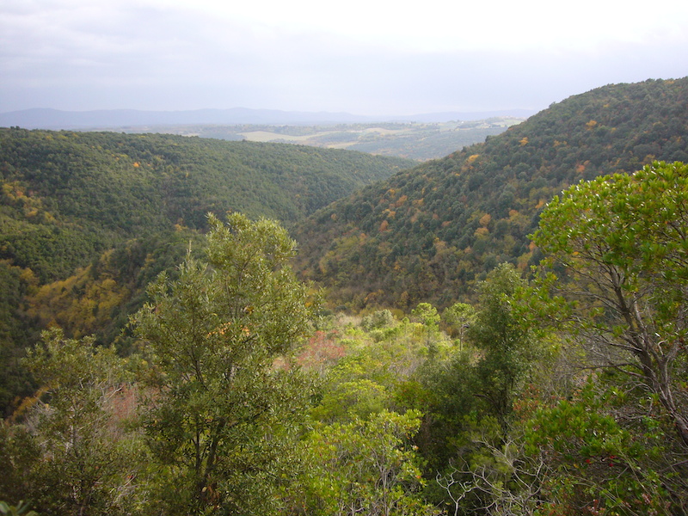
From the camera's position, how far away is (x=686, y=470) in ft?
12.5

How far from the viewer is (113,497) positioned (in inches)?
229

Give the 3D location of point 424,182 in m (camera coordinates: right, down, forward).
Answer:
(10.35, -9.69, 44.91)

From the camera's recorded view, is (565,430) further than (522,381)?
No

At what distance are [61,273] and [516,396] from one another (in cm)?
6407

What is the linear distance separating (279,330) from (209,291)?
1.46 m

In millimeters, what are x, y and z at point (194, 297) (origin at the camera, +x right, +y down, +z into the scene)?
(-2634, 691, 6156)

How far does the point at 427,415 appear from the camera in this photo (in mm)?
9883

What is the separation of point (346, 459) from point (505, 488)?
11.8 feet

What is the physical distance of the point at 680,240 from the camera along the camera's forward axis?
3.59 metres

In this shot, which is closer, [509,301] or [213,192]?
[509,301]

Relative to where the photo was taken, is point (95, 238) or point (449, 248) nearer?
point (449, 248)

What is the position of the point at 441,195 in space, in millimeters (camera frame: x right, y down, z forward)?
(11266, -7196, 40250)

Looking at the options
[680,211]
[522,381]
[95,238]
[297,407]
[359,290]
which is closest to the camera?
[680,211]

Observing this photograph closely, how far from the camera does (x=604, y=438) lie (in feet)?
11.9

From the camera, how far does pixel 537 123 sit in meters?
42.2

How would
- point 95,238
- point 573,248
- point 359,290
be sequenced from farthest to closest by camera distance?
point 95,238
point 359,290
point 573,248

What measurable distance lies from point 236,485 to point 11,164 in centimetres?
8661

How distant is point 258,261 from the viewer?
677cm

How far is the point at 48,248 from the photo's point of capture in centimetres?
5325

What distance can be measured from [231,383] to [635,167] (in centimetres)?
3466

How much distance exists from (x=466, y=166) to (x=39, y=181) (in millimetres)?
74328

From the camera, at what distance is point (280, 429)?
19.8ft
